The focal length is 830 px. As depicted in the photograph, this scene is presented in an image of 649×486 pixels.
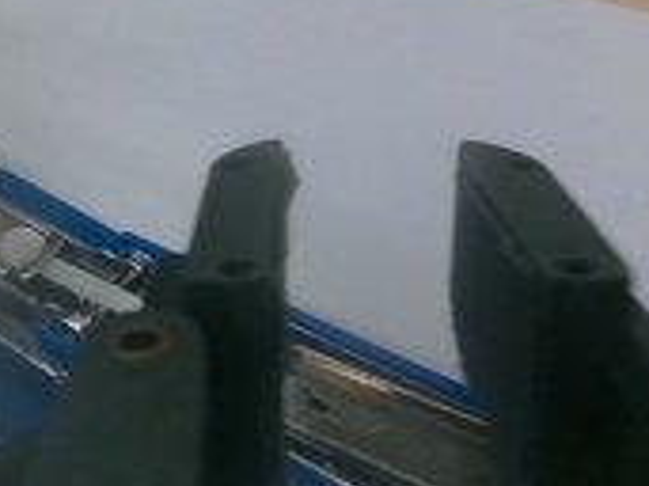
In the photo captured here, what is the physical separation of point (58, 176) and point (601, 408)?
163 mm

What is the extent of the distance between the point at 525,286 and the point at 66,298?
9.0 centimetres

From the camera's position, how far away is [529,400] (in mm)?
73

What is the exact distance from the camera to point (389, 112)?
22.1cm

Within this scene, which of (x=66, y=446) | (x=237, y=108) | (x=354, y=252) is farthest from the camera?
(x=237, y=108)

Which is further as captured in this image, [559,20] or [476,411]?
[559,20]

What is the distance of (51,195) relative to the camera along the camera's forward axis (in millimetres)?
187

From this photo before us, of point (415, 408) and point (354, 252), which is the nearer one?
point (415, 408)

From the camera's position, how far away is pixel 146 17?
254mm

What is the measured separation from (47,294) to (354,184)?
0.283ft

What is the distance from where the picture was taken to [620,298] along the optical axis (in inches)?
2.75

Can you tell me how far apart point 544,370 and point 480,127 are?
0.502 ft

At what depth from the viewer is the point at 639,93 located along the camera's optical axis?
0.743 feet

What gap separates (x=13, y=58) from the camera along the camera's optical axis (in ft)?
0.79

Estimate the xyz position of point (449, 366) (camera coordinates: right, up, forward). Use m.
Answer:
(0.025, -0.024, 0.168)

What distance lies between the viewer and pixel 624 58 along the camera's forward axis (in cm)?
23.8

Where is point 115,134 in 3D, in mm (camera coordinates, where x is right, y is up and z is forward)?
(-56, 29, 216)

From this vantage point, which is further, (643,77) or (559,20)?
(559,20)

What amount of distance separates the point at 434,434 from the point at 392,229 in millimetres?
81

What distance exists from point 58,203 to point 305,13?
0.358ft

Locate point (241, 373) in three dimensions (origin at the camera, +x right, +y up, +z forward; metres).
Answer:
(-0.008, -0.012, 0.079)

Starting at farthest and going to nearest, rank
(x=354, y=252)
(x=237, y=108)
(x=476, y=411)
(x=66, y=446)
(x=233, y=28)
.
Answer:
(x=233, y=28)
(x=237, y=108)
(x=354, y=252)
(x=476, y=411)
(x=66, y=446)

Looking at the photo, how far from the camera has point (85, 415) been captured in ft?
0.21
